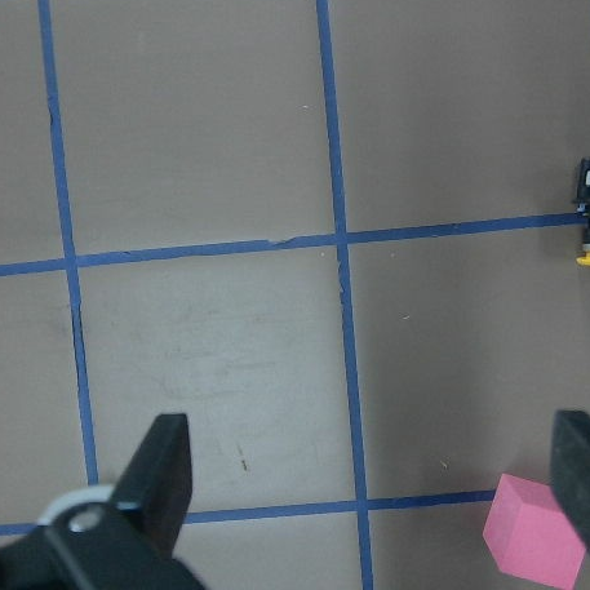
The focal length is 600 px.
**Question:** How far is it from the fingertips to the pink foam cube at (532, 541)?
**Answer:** Estimated at 39.1 centimeters.

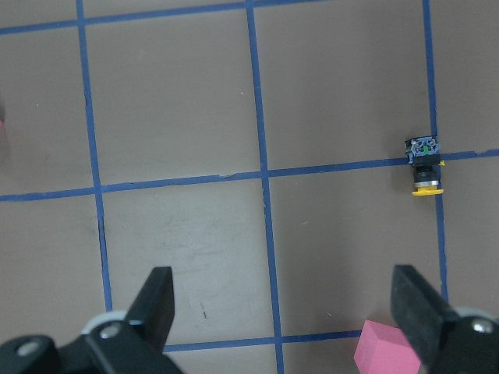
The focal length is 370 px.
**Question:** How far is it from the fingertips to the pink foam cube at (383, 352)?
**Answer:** Estimated at 37.7 centimeters.

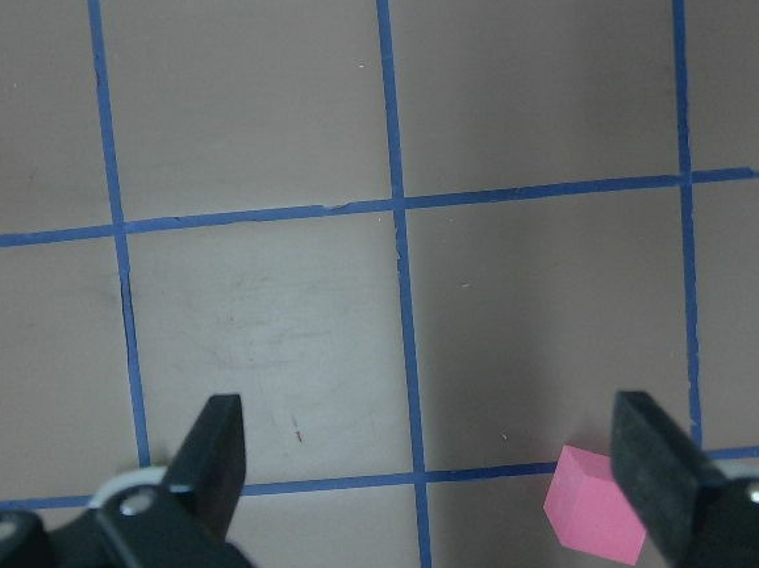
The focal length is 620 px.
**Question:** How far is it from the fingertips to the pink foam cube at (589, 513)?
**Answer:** Estimated at 38.2 centimeters.

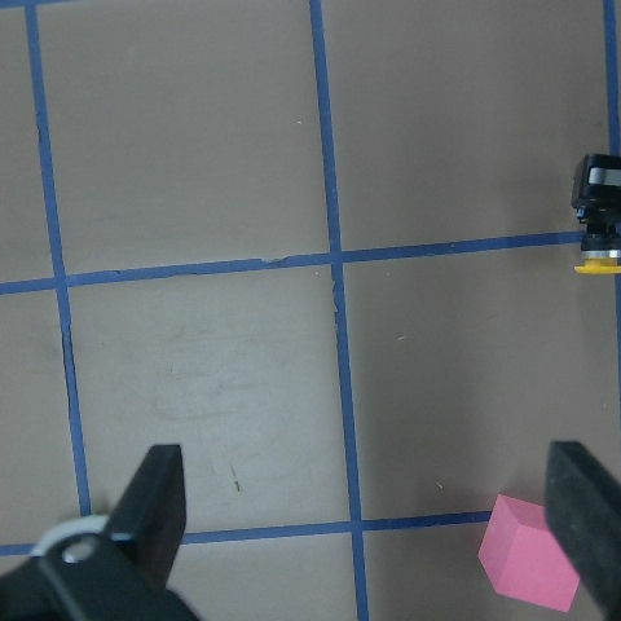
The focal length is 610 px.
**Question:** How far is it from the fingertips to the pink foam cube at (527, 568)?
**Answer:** Estimated at 38.6 centimeters.

